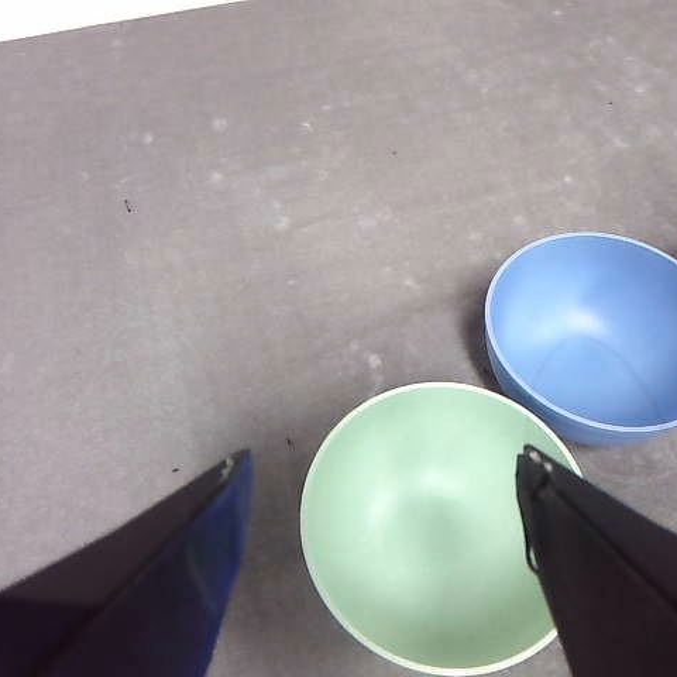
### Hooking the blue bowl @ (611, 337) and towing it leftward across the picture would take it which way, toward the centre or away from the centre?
Toward the centre

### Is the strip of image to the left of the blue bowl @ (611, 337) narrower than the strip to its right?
No

